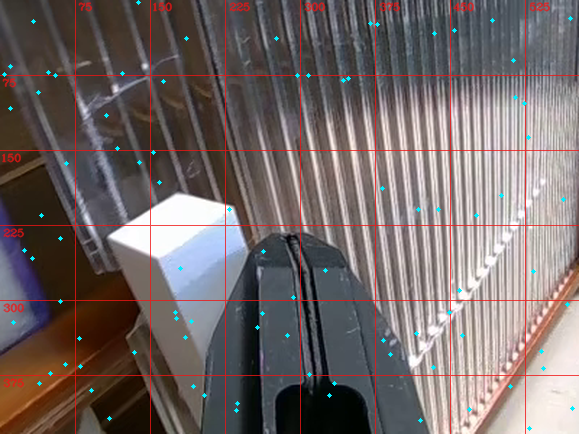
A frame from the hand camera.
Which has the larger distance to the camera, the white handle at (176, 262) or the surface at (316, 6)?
the surface at (316, 6)
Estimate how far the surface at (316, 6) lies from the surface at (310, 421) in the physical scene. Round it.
4 in
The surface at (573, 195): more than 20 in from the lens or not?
no
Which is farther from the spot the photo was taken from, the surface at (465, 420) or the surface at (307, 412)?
the surface at (465, 420)
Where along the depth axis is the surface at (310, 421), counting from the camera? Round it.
3 in
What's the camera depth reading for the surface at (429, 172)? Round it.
7 in
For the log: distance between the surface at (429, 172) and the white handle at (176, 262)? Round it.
4 in
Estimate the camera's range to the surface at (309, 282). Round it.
3 in
